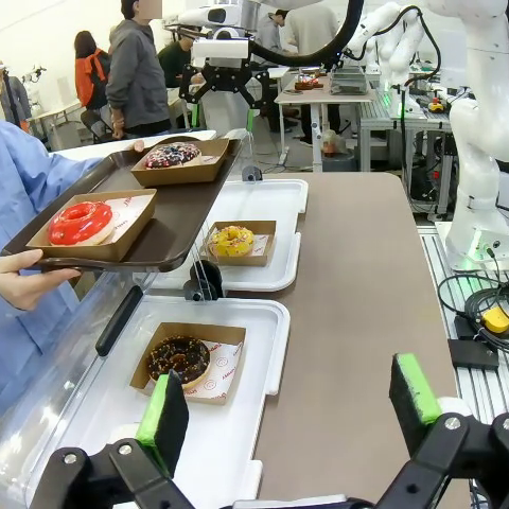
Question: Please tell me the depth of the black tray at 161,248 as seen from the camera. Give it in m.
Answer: approx. 0.441 m

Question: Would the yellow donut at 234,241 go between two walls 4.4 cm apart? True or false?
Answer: false

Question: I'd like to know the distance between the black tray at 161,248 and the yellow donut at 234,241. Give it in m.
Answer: approx. 0.336 m

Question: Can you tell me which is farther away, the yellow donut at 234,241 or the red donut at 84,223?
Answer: the yellow donut

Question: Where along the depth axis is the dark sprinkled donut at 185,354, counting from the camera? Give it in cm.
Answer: approx. 54.0 cm

